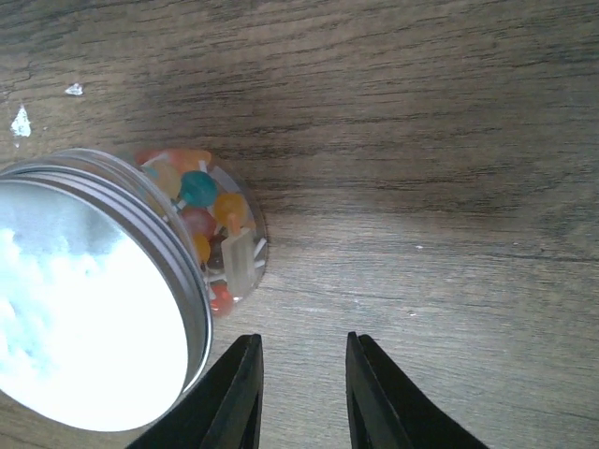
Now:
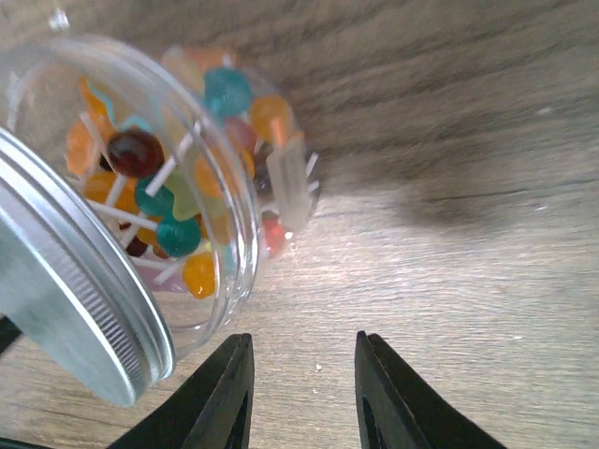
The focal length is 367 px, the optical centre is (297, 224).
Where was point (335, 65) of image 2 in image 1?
[281, 180]
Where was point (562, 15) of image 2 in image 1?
[433, 189]
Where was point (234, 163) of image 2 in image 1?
[187, 246]
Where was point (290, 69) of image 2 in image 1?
[248, 174]
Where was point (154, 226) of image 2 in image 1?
hidden
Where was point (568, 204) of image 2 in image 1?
[430, 315]
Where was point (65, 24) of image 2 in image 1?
[79, 94]
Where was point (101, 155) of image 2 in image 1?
hidden
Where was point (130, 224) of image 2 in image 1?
hidden
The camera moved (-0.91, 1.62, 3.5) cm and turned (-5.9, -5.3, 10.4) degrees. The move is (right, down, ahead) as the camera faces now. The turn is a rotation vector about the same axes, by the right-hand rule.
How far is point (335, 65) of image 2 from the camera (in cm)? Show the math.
Same point in image 1: (281, 180)
Lens distortion: small
With the camera's turn undone = (281, 180) rotated by (5.9, 5.3, -10.4) degrees = (304, 142)
Disparity in y = 142 - 65 = 77 px
Pixels from centre = 142 - 224 = -82 px
Depth = (focal length * move down - pixels from centre * move ahead) / disparity = (367 * 1.62 - (-82) * 3.5) / 77 = (594.54 - (-287)) / 77 = 881.54 / 77 = 11.4 cm
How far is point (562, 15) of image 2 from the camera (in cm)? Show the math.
Same point in image 1: (433, 189)
Lens distortion: small
With the camera's turn undone = (433, 189) rotated by (5.9, 5.3, -10.4) degrees = (463, 120)
Disparity in y = 120 - 15 = 105 px
Pixels from centre = 120 - 224 = -104 px
Depth = (focal length * move down - pixels from centre * move ahead) / disparity = (367 * 1.62 - (-104) * 3.5) / 105 = (594.54 - (-364)) / 105 = 958.54 / 105 = 9.1 cm
